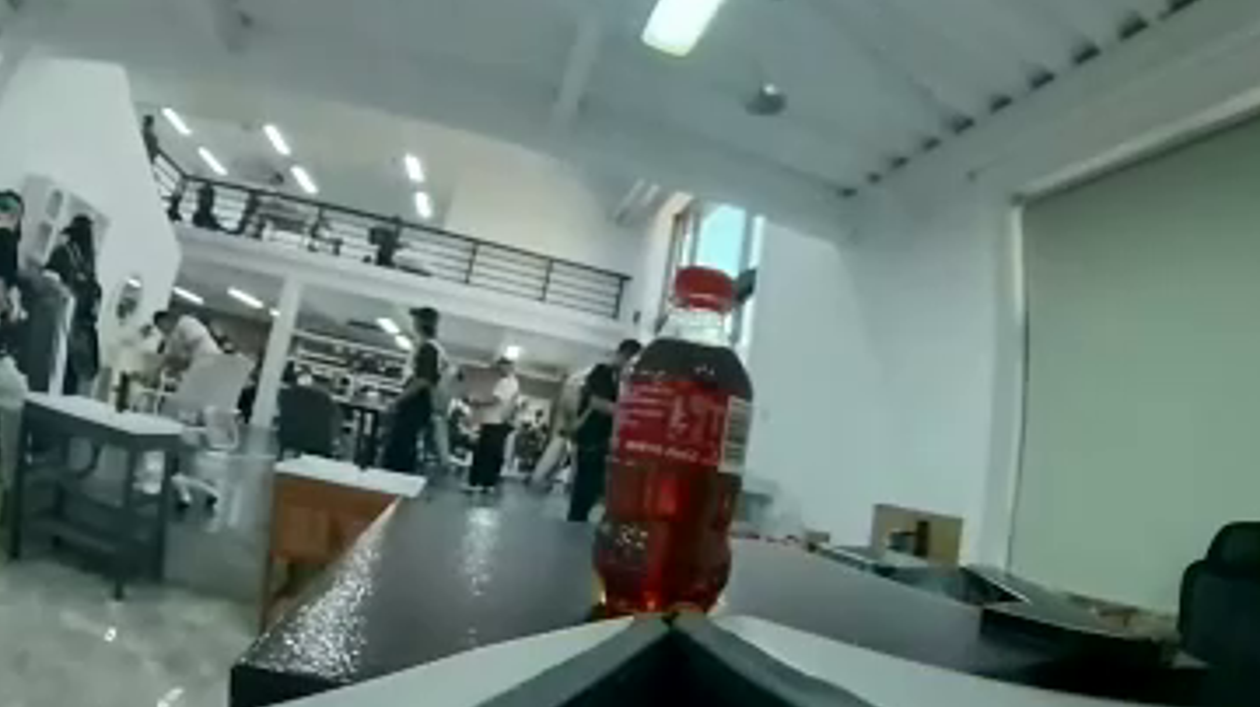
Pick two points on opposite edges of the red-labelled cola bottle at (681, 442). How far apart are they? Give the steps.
True size ≈ 5.7 cm
Endpoints: (613, 433), (745, 451)
Size in the image = √((745 - 613)² + (451 - 433)²) = 133 px
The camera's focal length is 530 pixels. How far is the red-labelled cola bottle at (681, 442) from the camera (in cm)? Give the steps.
Depth = focal length · true size / size in the image = 530 · 5.7 / 133 = 22.7 cm
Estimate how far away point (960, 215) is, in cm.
237.7
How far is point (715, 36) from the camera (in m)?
2.12
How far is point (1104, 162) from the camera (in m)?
1.78
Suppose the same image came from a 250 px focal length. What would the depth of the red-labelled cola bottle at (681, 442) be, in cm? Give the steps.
Depth = focal length · true size / size in the image = 250 · 5.7 / 133 = 10.7 cm
